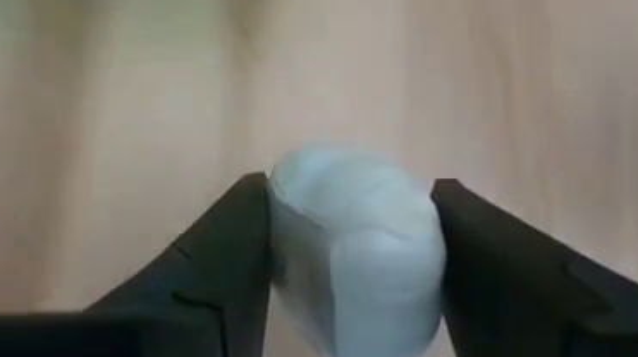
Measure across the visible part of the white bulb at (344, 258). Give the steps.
Physical size ≈ 2.7 cm
Edge pixels: (278, 261), (444, 256)
Apparent size = sqrt((444 - 278)^2 + (261 - 256)^2) = 166 px
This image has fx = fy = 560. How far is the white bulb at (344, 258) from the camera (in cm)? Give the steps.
Distance from the camera = focal length * physical size / apparent size = 560 * 2.7 / 166 = 9.1 cm
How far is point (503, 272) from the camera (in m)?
0.075
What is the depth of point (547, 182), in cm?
16.7
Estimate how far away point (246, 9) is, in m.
0.171
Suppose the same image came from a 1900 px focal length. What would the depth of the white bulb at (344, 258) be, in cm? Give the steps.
Distance from the camera = focal length * physical size / apparent size = 1900 * 2.7 / 166 = 30.9 cm
